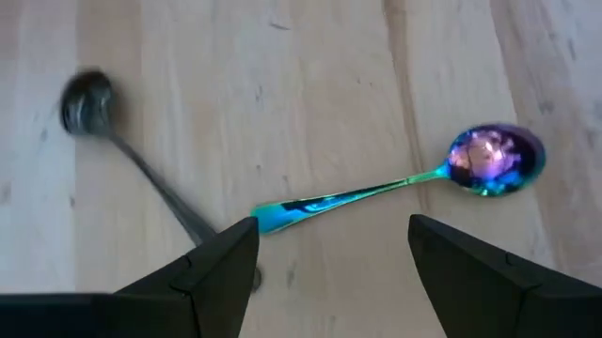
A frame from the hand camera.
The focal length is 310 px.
Operator: Which side would I find the spoon @ (494, 162) on relative to my fingers, left or right?
Robot: Right.
Operator: The spoon @ (494, 162) is how far from the camera in inches? Roughly is fine.
Robot: Around 5 inches.
Operator: The spoon @ (494, 162) - up or down from the tool axis in the wrist image?
Robot: Up.
